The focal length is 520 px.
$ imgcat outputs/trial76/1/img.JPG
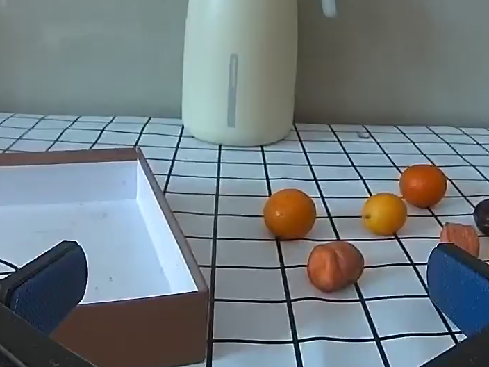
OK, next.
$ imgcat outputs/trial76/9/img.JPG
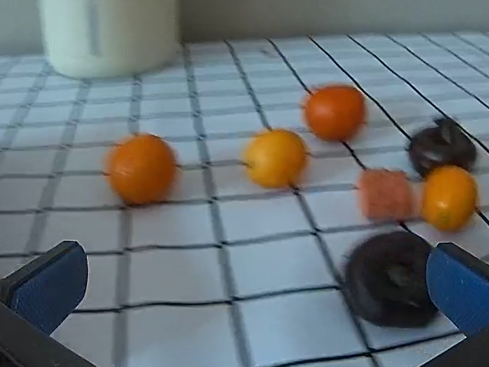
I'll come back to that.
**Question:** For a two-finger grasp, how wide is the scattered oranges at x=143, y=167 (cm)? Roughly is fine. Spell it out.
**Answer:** four centimetres

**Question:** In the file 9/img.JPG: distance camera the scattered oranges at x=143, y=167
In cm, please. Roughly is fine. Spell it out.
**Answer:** twenty-seven centimetres

